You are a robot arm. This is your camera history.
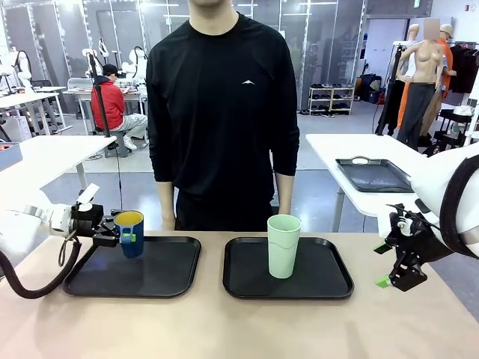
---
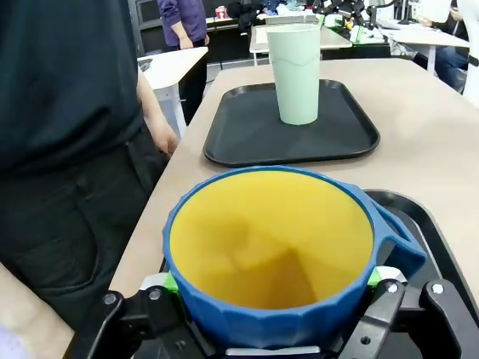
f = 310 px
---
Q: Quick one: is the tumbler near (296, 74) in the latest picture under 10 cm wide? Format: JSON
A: {"value": true}
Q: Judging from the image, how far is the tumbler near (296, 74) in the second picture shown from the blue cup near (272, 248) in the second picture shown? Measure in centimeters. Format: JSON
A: {"value_cm": 37.0}
